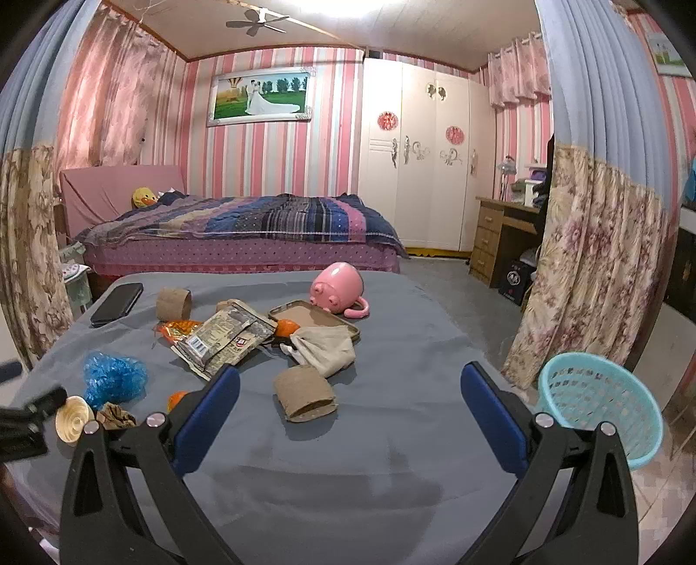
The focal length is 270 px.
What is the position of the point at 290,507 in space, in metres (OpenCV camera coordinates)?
(-0.045, 0.172, 0.150)

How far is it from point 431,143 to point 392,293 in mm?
2536

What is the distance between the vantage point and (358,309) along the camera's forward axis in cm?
46.6

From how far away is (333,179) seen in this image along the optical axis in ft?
10.02

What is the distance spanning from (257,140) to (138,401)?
3296 mm

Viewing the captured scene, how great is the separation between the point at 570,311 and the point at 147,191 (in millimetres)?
3167

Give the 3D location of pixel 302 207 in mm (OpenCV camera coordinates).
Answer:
(-277, -471, 1567)

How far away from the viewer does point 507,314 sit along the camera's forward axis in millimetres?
1595

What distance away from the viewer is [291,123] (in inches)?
107.83

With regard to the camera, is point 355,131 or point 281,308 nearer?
point 281,308

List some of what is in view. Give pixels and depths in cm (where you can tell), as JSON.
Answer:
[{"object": "black phone", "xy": [116, 304]}, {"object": "flattened cardboard roll", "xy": [305, 393], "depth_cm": 24.3}, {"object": "table", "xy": [392, 456], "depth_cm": 20.3}, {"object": "beige cloth", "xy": [324, 346], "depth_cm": 32.1}, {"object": "turquoise basket", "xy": [603, 413]}, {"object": "pink pig mug", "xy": [337, 289], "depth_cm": 42.8}]

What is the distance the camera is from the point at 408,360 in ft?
1.10

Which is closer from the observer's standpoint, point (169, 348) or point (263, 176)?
point (169, 348)

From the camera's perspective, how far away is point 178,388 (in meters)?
0.25

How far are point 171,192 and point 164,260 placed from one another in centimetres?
161.8

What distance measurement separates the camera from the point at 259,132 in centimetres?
273.4

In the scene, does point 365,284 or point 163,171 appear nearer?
point 365,284

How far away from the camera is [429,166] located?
2.50 m
